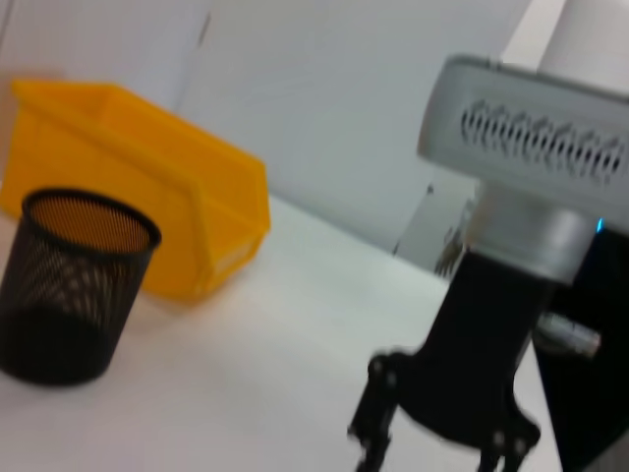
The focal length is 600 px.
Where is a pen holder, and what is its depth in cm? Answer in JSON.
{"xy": [69, 286], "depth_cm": 34.7}
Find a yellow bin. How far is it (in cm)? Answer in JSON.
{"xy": [148, 187], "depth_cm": 47.8}
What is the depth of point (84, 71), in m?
0.644
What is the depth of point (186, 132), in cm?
59.9
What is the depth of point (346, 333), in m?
0.600
